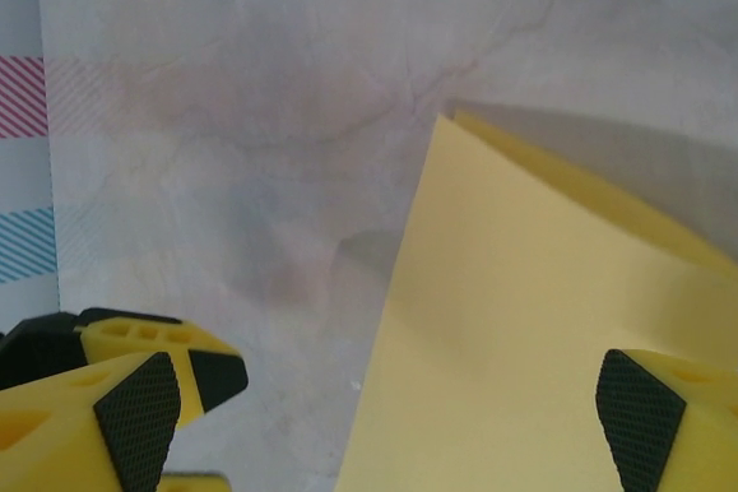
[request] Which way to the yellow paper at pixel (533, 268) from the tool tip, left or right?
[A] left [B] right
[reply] [B] right
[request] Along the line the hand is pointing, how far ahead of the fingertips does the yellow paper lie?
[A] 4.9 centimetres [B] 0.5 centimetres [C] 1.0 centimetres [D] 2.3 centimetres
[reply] [A] 4.9 centimetres
